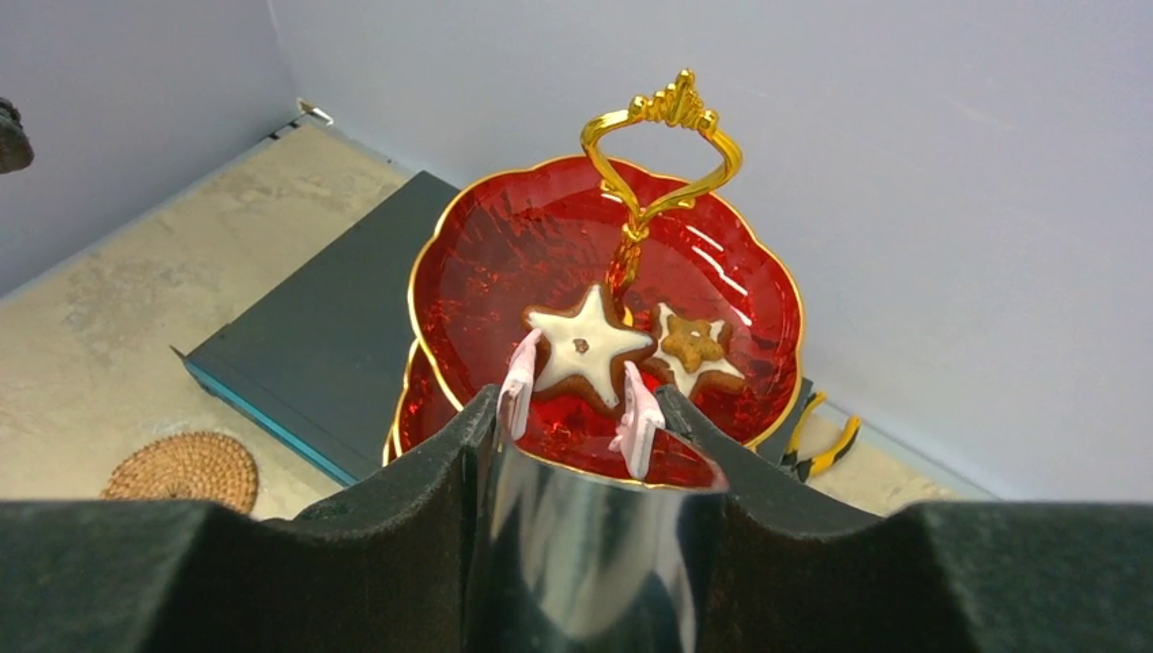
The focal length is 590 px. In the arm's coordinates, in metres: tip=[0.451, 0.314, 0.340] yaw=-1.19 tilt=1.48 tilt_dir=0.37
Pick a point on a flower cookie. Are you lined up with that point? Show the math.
Flower cookie: at (590, 343)
Where the gripper would land if lowered vertically: (526, 609)
Offset right in the image: about 0.008 m
Offset up in the image: about 0.043 m
Image right, in the arm's axes = (cos(yaw), sin(yaw)) = (cos(-1.19), sin(-1.19)) = (0.372, -0.928)
Image up, in the arm's axes = (-sin(yaw), cos(yaw)) = (0.928, 0.372)
Move = offset right * image right + offset up * image up = 0.008 * (0.372, -0.928) + 0.043 * (0.928, 0.372) = (0.043, 0.009) m
Goal = tip + move = (0.451, 0.314) + (0.043, 0.009) = (0.494, 0.323) m
Length of the move = sqrt(0.043^2 + 0.009^2) = 0.044 m
Lined up (within 0.02 m)? 0.044 >= 0.02, so no
